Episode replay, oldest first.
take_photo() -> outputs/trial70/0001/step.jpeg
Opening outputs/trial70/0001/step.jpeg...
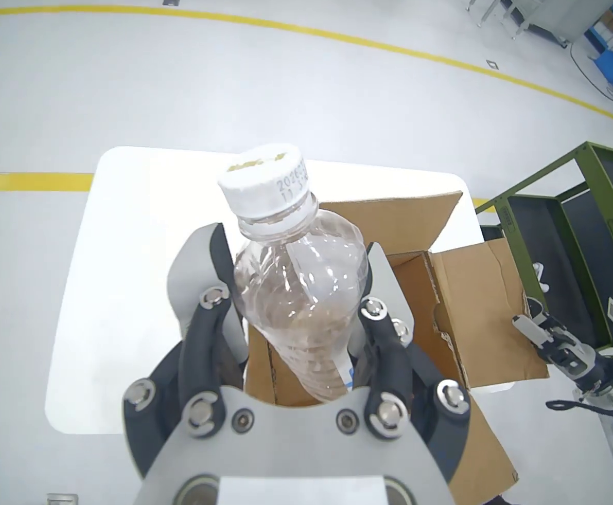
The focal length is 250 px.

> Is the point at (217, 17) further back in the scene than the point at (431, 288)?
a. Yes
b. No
a
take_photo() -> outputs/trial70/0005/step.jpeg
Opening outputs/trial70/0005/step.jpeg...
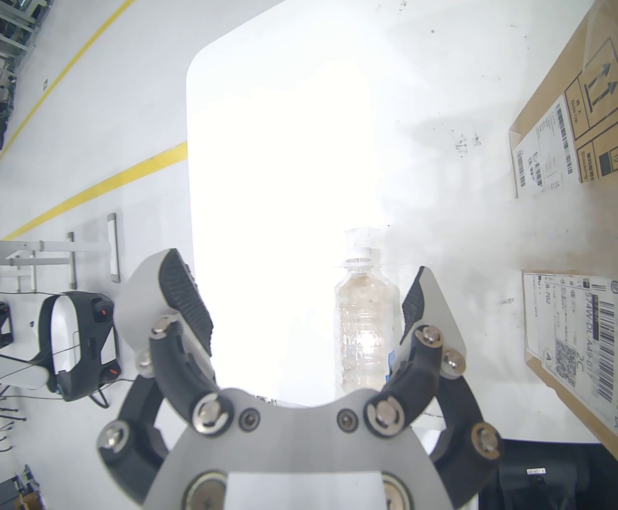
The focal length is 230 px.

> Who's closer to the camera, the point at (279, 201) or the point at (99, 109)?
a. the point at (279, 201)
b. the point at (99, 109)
a
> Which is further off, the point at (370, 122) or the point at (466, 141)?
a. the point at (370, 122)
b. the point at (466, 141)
a
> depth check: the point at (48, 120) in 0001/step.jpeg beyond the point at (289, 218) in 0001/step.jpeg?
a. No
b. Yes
b
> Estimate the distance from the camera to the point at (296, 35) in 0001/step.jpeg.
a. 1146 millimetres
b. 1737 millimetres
b
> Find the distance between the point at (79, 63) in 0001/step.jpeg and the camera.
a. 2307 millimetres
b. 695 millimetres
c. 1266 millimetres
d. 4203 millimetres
c
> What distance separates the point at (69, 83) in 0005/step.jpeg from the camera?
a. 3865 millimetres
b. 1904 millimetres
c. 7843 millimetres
b
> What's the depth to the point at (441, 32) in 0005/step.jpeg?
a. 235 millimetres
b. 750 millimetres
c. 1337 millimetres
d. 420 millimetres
a
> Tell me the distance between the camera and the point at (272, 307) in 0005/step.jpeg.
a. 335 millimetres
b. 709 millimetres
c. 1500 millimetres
a
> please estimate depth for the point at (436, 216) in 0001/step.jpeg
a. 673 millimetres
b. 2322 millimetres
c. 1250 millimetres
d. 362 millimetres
d
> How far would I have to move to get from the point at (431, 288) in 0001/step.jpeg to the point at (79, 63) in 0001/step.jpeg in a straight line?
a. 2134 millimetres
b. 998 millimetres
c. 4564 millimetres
a
